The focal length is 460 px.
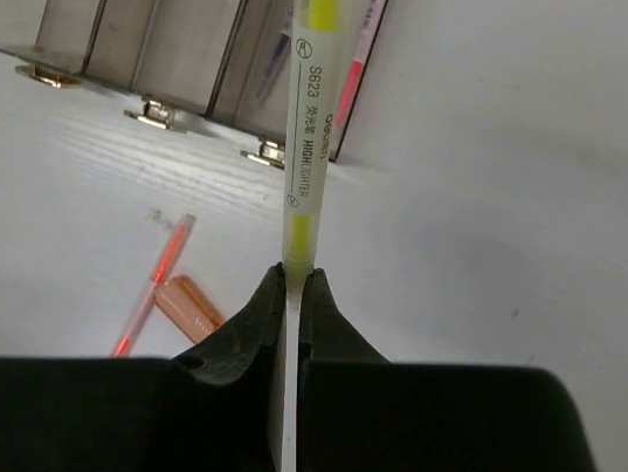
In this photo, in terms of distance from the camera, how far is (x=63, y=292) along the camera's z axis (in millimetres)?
347

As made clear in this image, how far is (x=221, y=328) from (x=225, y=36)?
27.6 centimetres

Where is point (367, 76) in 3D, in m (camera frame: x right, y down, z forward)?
(0.037, -0.111, 0.315)

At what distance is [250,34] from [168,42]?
6.4 cm

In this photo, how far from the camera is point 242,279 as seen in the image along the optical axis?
337mm

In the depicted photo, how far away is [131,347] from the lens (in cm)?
34.9

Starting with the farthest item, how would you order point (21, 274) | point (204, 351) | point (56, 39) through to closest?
point (21, 274) → point (56, 39) → point (204, 351)

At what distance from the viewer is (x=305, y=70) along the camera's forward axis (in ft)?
0.286

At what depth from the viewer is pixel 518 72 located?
1.009 feet

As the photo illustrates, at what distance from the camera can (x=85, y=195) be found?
1.105 feet

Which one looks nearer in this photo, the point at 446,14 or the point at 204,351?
the point at 204,351

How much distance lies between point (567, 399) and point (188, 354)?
0.207 ft

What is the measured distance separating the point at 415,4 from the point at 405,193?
0.130 metres

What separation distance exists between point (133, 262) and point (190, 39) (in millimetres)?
167

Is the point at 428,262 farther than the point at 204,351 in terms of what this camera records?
Yes

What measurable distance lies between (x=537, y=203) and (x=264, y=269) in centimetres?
19.8

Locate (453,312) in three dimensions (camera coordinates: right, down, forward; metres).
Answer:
(0.100, 0.054, 0.331)

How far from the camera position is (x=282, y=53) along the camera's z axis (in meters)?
0.315

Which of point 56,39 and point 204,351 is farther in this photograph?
point 56,39

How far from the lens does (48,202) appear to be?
1.113 feet

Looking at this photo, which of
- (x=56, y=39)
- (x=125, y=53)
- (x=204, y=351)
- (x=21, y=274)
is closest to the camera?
(x=204, y=351)

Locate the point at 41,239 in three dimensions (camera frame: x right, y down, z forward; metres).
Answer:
(-0.205, 0.003, 0.343)

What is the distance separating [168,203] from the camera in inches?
13.14
